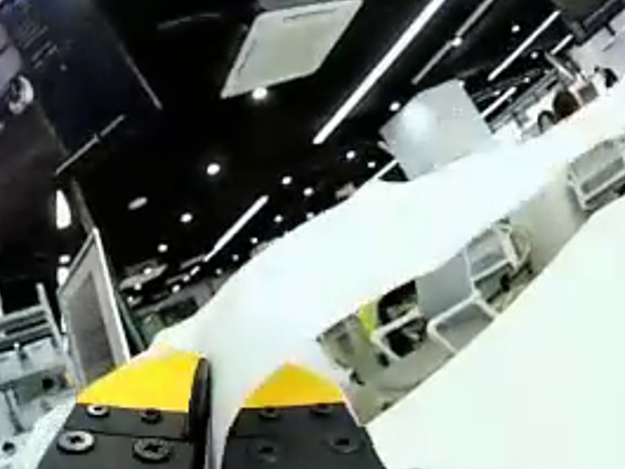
How far from pixel <324, 137> is pixel <189, 239>?
[1] 1.94 meters [2] 4.13 meters
[1]
distance from camera to pixel <324, 137>?
[1] 5.60 meters [2] 12.00 meters [3] 2.61 meters
[1]
What's the camera's distance to pixel <295, 43>?
[1] 5.60 meters [2] 3.39 meters
[2]
Can you tell me whether pixel <602, 281> or pixel <244, 199> is closer to the camera?
[1] pixel <602, 281> [2] pixel <244, 199>
[1]
Q: distance between pixel <244, 199> and pixel <295, 43>?
[1] 1.36 meters [2] 0.78 meters [3] 2.40 meters
[3]
Need depth of pixel <402, 161> from the camera.
[1] 19.93 meters [2] 10.80 meters [3] 5.85 meters
[3]
